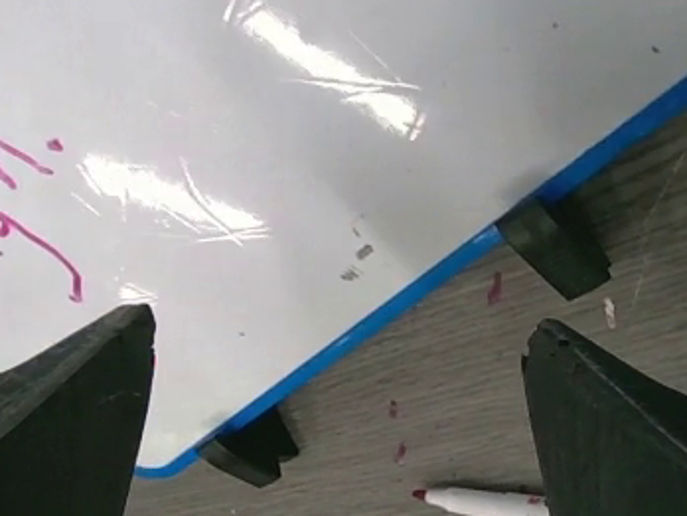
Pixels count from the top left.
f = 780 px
1. distance camera the point at (x=534, y=182)
approx. 189 millimeters
2. How far off is the point at (x=178, y=93) from the point at (x=16, y=184)?
approx. 66 millimeters
3. Can you tell if the point at (x=589, y=161) is closer to the camera than the point at (x=72, y=465)?
no
4. What's the distance to the point at (x=16, y=184) from the camera position?
approx. 225 millimeters
